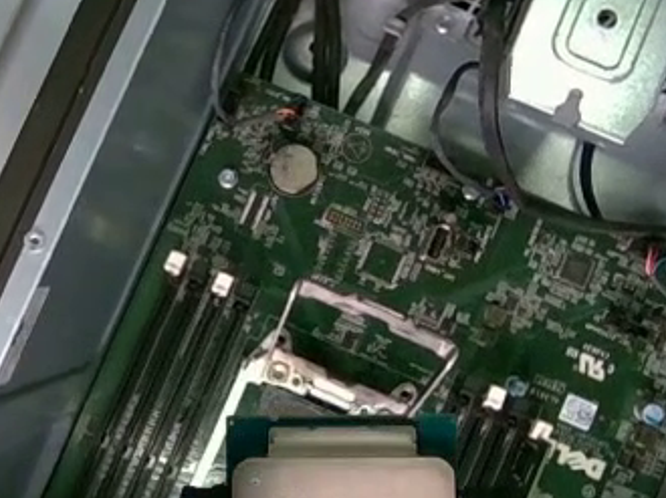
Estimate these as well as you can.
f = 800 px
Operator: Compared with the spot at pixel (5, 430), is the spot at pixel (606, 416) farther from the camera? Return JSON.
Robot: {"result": true}
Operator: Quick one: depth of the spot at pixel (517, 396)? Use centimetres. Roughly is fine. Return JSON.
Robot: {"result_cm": 32}
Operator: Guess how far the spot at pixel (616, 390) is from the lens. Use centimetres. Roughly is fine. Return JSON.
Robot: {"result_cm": 33}
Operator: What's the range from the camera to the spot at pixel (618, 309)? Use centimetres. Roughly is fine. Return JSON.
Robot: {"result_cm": 33}
